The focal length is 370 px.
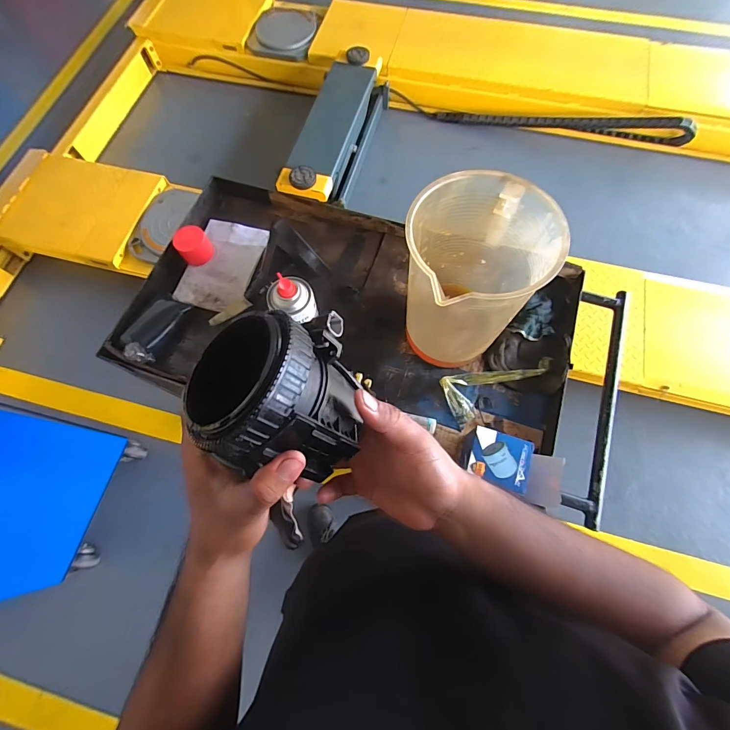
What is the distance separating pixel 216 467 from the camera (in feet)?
0.85

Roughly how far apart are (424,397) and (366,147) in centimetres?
193.3

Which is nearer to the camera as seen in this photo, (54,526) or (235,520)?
(235,520)

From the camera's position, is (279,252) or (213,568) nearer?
(213,568)

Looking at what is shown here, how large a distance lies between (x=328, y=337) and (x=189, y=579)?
0.678 feet

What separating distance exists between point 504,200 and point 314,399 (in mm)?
447

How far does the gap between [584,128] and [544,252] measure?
2.20m

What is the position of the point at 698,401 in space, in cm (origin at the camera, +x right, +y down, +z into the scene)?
(124.9, 13.7, 137.8)

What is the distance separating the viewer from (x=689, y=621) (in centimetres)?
28.8

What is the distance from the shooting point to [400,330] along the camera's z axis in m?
0.71

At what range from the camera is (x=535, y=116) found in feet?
6.91

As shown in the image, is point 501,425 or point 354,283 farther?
point 354,283

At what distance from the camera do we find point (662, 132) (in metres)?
1.97

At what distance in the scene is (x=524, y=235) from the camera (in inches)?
21.13

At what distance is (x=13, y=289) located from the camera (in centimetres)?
188.2

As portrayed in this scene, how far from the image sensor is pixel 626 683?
0.19 metres

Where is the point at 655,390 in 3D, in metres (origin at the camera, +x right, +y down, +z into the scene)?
(1.045, 0.092, 1.323)

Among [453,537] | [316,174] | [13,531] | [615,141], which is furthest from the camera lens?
[615,141]

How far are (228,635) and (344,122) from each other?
2.10 metres

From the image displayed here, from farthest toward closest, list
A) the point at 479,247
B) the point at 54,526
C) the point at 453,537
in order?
the point at 54,526
the point at 479,247
the point at 453,537

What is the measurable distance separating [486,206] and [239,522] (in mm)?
527

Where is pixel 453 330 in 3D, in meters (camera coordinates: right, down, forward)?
(0.133, -0.051, 0.551)

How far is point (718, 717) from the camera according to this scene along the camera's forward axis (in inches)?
7.16
